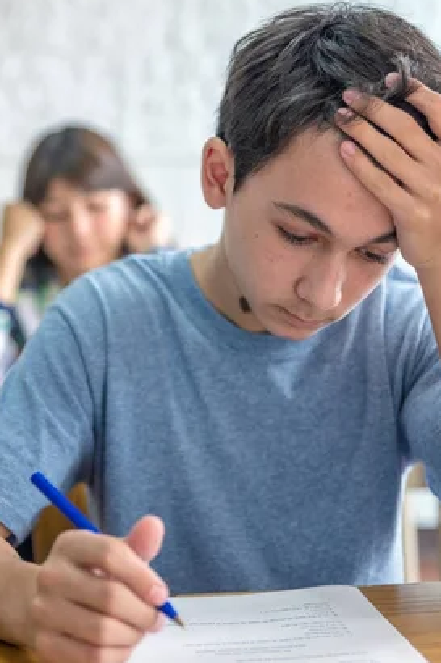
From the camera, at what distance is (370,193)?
1122 mm

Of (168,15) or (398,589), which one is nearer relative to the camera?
(398,589)

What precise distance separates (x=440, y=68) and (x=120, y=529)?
0.58 meters

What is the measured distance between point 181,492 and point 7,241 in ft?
6.20

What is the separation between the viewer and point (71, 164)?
3067 millimetres

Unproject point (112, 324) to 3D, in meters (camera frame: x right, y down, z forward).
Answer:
(-0.12, -0.01, 1.33)

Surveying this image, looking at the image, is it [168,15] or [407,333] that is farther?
[168,15]

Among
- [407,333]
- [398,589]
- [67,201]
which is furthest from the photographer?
[67,201]

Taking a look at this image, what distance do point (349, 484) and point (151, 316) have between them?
11.1 inches

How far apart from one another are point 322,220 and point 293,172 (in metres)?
0.06

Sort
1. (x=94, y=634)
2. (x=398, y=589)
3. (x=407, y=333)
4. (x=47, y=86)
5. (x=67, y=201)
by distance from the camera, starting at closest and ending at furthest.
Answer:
1. (x=94, y=634)
2. (x=398, y=589)
3. (x=407, y=333)
4. (x=67, y=201)
5. (x=47, y=86)

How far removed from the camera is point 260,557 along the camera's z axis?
51.6 inches

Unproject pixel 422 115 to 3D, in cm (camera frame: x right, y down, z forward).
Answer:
(19, -20, 116)

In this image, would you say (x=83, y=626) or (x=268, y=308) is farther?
(x=268, y=308)

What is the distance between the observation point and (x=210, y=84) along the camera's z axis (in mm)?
4195

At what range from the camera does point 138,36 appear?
4162mm

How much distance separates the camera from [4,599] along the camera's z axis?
942mm

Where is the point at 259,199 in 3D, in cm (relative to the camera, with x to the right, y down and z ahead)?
(4, -12, 117)

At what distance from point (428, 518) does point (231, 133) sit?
3.15 metres

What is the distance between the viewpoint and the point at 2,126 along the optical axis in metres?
4.10

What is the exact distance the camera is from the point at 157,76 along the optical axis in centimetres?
417

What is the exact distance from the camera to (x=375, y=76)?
114cm

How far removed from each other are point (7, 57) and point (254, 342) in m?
3.02
